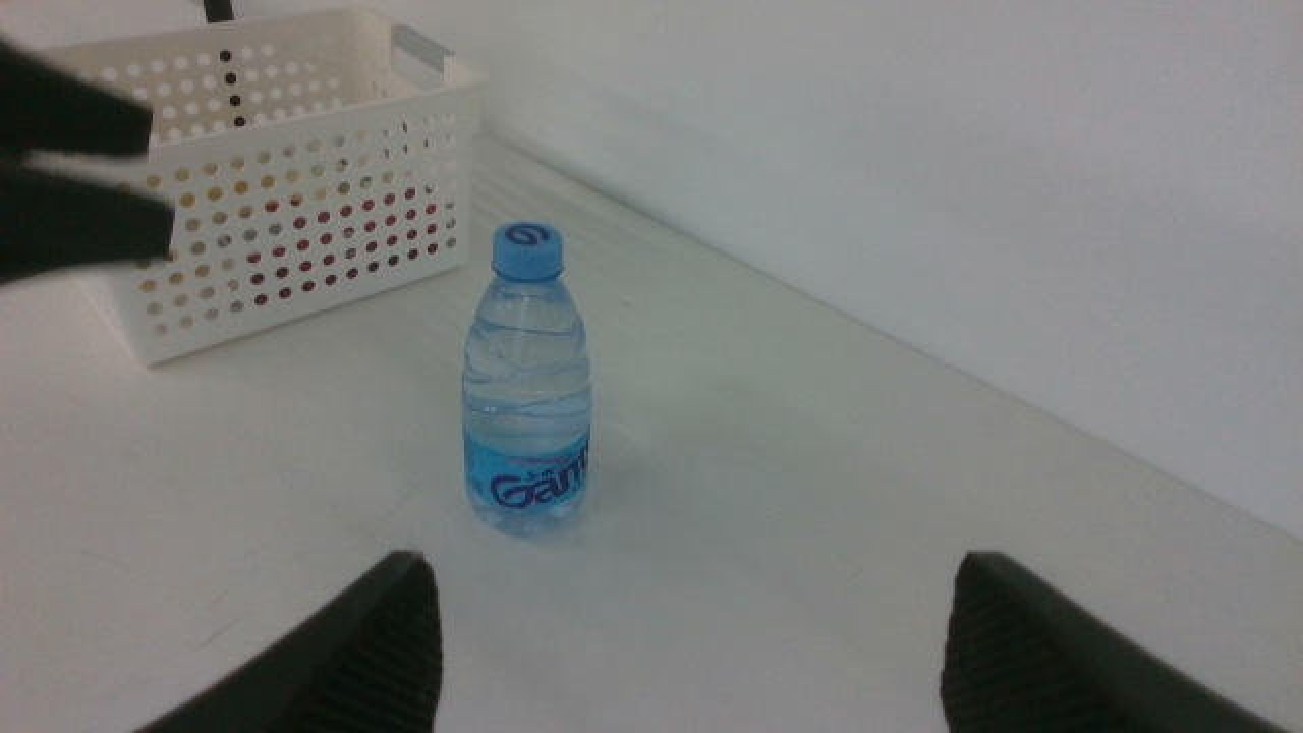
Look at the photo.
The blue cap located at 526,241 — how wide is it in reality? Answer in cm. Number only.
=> 2.9
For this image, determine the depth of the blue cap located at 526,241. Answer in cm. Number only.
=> 40.7
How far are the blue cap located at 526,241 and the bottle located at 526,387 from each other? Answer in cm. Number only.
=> 6.8
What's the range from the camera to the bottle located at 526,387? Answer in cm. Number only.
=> 42.7
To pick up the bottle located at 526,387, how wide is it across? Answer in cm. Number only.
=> 5.9
